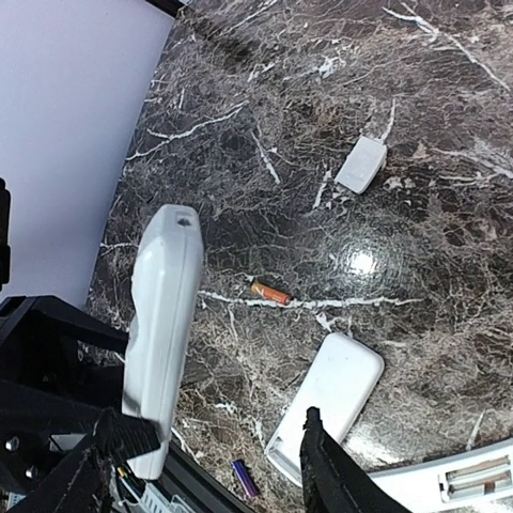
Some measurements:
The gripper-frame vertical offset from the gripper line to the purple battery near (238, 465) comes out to 0.235 metres down.
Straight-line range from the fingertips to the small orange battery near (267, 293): 0.252 metres.
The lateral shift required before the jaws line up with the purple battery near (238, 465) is 0.034 metres to the right.
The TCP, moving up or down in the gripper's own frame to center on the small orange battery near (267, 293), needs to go 0.089 metres down.
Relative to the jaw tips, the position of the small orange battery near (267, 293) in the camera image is higher.
